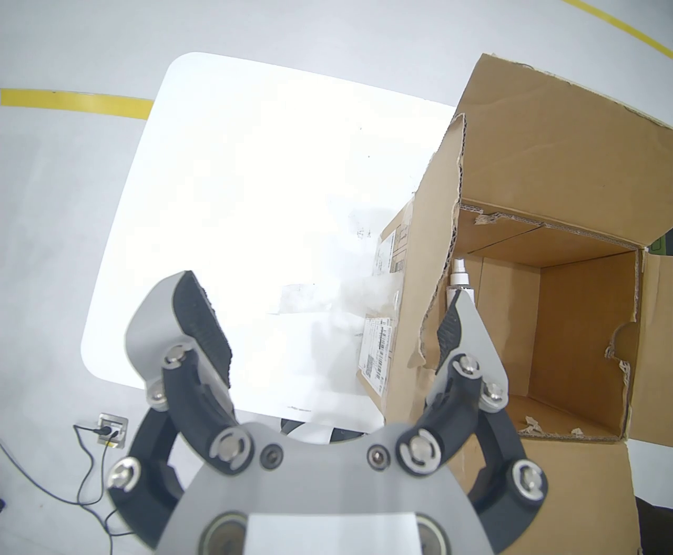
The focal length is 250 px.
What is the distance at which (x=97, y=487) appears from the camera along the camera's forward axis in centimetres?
86.7

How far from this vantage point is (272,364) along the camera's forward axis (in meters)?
0.395

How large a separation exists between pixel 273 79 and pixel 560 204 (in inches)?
19.02

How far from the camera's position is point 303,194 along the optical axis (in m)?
0.423

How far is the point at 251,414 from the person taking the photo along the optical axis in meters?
0.416

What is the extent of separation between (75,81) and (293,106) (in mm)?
1388

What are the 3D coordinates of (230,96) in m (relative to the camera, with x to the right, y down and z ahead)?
(-0.173, -0.324, 0.429)

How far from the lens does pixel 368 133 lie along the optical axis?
1.445 feet

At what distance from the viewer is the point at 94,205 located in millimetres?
985

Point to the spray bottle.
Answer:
(460, 273)

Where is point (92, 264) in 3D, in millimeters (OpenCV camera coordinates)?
(-946, -65, 962)

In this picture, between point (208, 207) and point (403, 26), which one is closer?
point (208, 207)

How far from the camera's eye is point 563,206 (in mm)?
252

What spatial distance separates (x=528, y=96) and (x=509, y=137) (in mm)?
33

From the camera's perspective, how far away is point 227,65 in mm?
435

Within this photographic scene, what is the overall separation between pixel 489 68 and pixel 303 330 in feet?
1.205

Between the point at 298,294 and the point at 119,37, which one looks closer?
the point at 298,294

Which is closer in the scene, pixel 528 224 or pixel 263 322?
pixel 528 224
